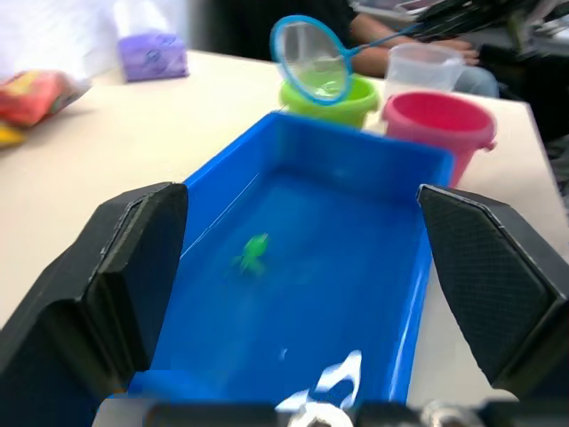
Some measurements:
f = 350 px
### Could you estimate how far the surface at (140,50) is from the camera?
Somewhere near 63.0 cm.

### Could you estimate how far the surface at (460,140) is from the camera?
Somewhere near 33.8 cm.

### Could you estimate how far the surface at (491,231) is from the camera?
Somewhere near 6.7 cm.

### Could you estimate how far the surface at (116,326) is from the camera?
Somewhere near 6.2 cm.

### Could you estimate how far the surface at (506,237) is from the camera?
Somewhere near 6.4 cm.

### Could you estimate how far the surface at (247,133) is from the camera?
Somewhere near 34.1 cm.

